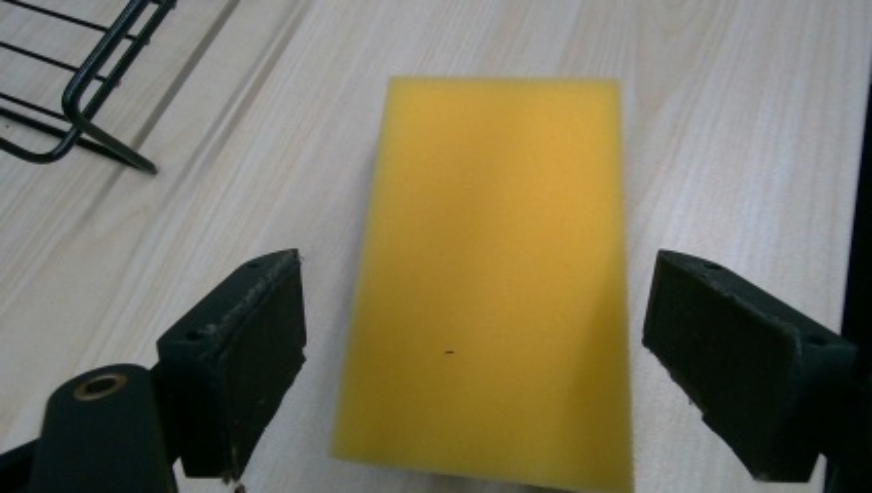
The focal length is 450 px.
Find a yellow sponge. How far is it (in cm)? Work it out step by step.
Position in the image: (494, 278)
Edge pixels: (358, 285), (624, 285)
Size in the image = 624 - 358 = 266 px
True size ≈ 6.8 cm
Distance from the camera = focal length * true size / size in the image = 450 * 6.8 / 266 = 11.5 cm
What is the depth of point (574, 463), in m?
0.10
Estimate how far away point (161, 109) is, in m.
0.19
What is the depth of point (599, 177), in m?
0.12
